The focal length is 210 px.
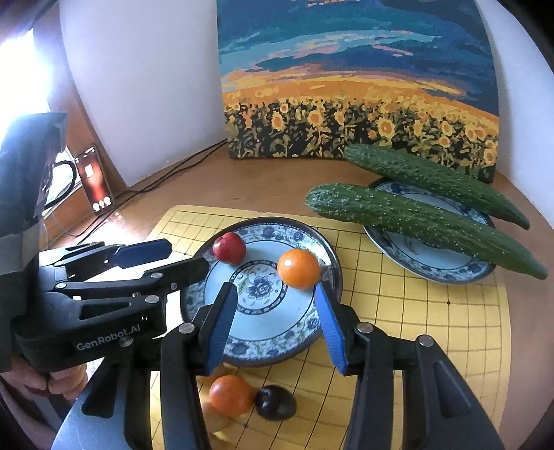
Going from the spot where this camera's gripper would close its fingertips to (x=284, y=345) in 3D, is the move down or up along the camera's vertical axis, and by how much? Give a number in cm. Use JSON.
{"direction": "down", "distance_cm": 4.7}

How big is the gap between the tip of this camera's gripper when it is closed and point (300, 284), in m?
0.037

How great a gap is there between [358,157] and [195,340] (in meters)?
0.253

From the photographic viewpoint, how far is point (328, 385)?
0.123 metres

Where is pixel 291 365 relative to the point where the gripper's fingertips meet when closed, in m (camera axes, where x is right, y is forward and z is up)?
(0.009, 0.009, -0.064)

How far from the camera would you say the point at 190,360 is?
0.199 ft

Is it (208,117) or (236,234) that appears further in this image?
(208,117)

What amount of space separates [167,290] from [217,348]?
0.056 metres

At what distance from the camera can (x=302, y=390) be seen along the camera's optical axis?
0.123m

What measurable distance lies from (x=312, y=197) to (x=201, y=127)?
0.359 meters

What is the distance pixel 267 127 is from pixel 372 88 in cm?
18.4

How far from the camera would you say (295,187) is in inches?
11.36

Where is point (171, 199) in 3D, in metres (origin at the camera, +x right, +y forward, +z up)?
(-0.187, 0.337, 0.058)

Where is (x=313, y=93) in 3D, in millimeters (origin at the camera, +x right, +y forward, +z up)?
(54, 272, 212)

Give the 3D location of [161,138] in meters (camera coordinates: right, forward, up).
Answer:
(-0.264, 0.396, 0.214)

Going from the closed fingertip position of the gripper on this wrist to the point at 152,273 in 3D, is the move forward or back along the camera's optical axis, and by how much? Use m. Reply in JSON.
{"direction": "back", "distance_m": 0.021}

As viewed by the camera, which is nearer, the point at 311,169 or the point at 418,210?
the point at 418,210

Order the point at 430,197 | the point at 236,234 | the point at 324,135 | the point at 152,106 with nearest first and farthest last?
the point at 236,234 → the point at 430,197 → the point at 324,135 → the point at 152,106

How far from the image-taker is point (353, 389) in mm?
116

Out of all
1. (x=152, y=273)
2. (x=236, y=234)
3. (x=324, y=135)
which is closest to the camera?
(x=152, y=273)

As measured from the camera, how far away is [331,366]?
5.22 inches

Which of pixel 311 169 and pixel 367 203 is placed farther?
pixel 311 169

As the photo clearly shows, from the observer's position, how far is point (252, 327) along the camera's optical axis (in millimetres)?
161

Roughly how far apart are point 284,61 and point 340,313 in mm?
350

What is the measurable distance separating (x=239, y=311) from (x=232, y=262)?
4.7 centimetres

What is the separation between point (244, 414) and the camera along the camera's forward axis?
0.376ft

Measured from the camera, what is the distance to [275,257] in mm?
204
